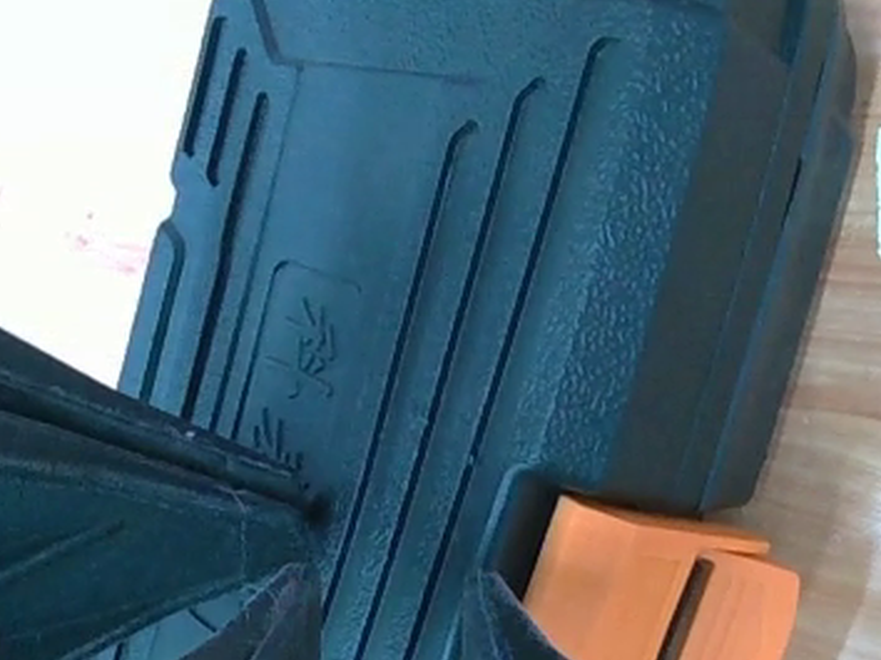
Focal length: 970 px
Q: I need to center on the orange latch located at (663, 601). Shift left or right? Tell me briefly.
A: Looks like right.
